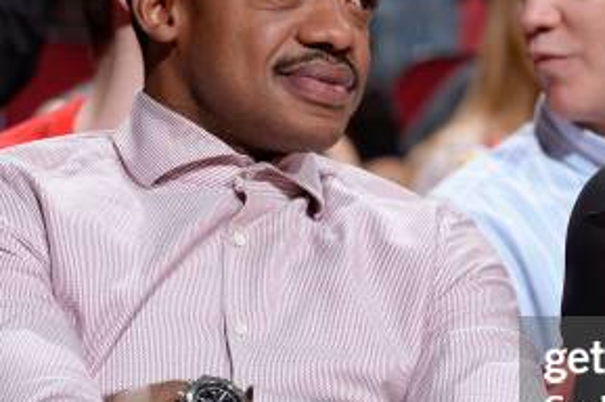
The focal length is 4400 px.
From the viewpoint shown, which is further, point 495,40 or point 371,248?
point 495,40

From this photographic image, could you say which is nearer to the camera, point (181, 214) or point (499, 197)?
point (181, 214)

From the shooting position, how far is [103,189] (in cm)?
494

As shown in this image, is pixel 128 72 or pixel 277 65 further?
pixel 128 72

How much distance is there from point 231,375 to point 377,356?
202 mm

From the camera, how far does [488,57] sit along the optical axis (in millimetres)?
8192

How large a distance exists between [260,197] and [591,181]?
1.29 ft

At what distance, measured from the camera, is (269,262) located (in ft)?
16.0

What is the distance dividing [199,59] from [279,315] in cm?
43

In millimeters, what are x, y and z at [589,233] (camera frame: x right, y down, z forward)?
(323, 37, 4951)

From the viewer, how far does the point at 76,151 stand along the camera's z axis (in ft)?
16.7

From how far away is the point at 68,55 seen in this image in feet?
29.2

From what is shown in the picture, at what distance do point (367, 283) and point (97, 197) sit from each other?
316 millimetres

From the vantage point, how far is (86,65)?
8.86 meters

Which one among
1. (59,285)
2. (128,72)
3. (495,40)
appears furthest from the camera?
(495,40)

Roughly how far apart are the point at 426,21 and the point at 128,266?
16.1 feet

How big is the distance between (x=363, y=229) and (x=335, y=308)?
212 mm

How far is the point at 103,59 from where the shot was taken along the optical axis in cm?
658

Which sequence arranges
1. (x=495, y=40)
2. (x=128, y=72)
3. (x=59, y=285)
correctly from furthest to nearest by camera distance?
(x=495, y=40), (x=128, y=72), (x=59, y=285)

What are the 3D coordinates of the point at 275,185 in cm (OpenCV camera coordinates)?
(-3, -2, 506)

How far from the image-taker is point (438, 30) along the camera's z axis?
381 inches

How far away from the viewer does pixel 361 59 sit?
5.10 meters

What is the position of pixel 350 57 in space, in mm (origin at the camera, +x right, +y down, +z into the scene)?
(55, -165, 5072)
